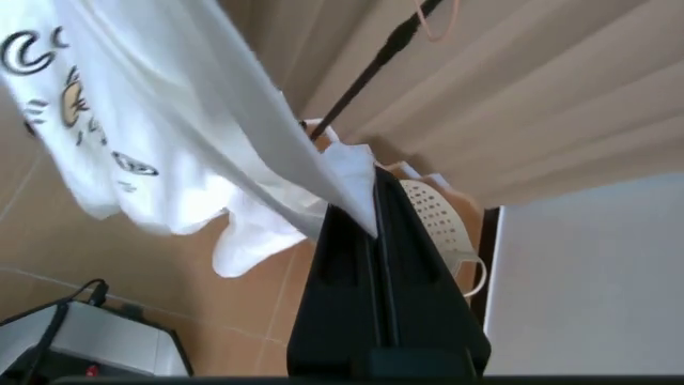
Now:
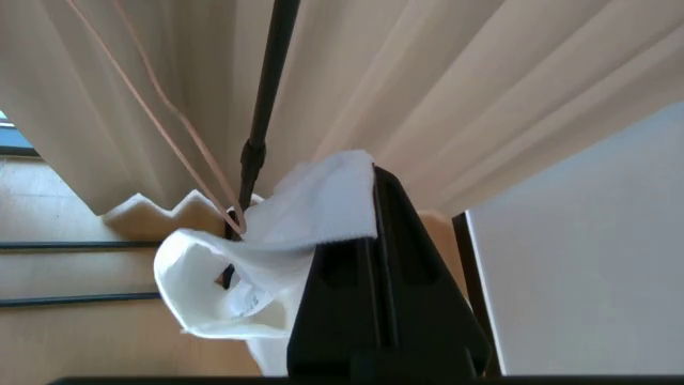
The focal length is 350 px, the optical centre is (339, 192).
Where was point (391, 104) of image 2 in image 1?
[497, 64]
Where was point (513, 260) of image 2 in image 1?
[530, 260]
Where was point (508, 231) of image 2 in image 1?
[535, 234]
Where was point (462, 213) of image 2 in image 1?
[496, 207]
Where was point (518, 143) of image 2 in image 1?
[585, 149]
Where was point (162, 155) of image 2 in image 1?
[282, 42]
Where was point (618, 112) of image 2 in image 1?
out of view
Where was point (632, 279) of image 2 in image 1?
[638, 301]
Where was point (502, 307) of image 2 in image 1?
[503, 298]
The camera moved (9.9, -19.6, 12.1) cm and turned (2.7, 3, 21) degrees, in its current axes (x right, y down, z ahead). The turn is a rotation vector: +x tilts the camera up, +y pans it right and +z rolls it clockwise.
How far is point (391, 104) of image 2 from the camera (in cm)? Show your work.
Same point in image 1: (497, 64)
Lens distortion: small
With the camera's turn undone = (497, 64) rotated by (-2.7, -3, -21) degrees = (422, 41)
Parallax in y = 41 − 104 = -63 px
Pixels from centre = 41 − 192 = -151 px
Depth = (focal length × move down − pixels from centre × move ahead) / parallax = (350 × (-19.6) − (-151) × 12.1) / (-63) = (-6860 − (-1827.1)) / (-63) = -5032.9 / (-63) = 79.9 cm
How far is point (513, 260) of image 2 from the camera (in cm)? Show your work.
Same point in image 1: (530, 260)
Lens distortion: small
With the camera's turn undone = (530, 260) rotated by (-2.7, -3, -21) degrees = (522, 206)
Parallax in y = 206 − 260 = -54 px
Pixels from centre = 206 − 192 = 14 px
Depth = (focal length × move down − pixels from centre × move ahead) / parallax = (350 × (-19.6) − 14 × 12.1) / (-54) = (-6860 − 169.4) / (-54) = -7029.4 / (-54) = 130.2 cm
